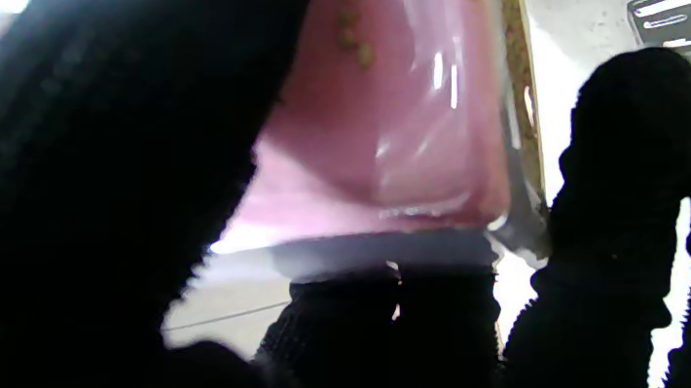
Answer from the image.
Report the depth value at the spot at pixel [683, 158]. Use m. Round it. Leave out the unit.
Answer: 0.09
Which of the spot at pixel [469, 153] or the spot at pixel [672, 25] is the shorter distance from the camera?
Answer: spot at pixel [469, 153]
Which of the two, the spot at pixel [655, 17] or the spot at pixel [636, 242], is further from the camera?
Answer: spot at pixel [655, 17]
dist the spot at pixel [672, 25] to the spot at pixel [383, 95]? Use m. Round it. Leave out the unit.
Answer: 0.63
